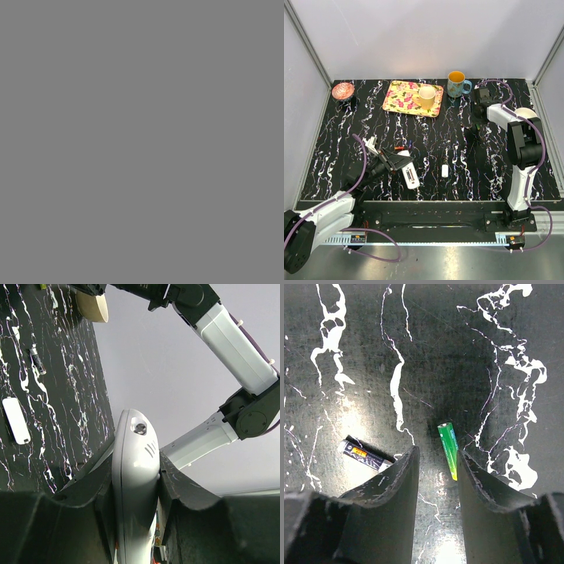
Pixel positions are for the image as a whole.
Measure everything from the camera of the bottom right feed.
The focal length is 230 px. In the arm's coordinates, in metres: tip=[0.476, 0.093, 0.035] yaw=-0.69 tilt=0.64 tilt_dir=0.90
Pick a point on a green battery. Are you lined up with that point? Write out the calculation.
Green battery: at (448, 443)
Spot straight below the gripper: (436, 445)
Error right in the image ≈ 0.008 m
Error up in the image ≈ 0.005 m
Image right, in the arm's axes = (cos(yaw), sin(yaw)) = (cos(-0.69), sin(-0.69)) = (0.771, -0.637)
Image up, in the arm's axes = (-sin(yaw), cos(yaw)) = (0.637, 0.771)
Move = error right × image right + error up × image up = 0.008 × (0.771, -0.637) + 0.005 × (0.637, 0.771) = (0.009, -0.001) m
New position = tip + move = (0.476, 0.093) + (0.009, -0.001) = (0.485, 0.092) m
Distance to move = √(0.009² + (-0.001)²) = 0.009 m
Lined up (within 0.02 m)? 0.009 < 0.02, so yes
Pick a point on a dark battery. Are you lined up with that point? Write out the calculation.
Dark battery: at (363, 454)
Spot straight below the gripper: (436, 445)
Error right in the image ≈ -0.053 m
Error up in the image ≈ -0.003 m
Image right, in the arm's axes = (cos(yaw), sin(yaw)) = (cos(-0.69), sin(-0.69)) = (0.771, -0.637)
Image up, in the arm's axes = (-sin(yaw), cos(yaw)) = (0.637, 0.771)
Move = error right × image right + error up × image up = -0.053 × (0.771, -0.637) + (-0.003) × (0.637, 0.771) = (-0.043, 0.031) m
New position = tip + move = (0.476, 0.093) + (-0.043, 0.031) = (0.433, 0.124) m
Distance to move = √((-0.043)² + 0.031²) = 0.053 m
Lined up (within 0.02 m)? 0.053 ≥ 0.02, so no
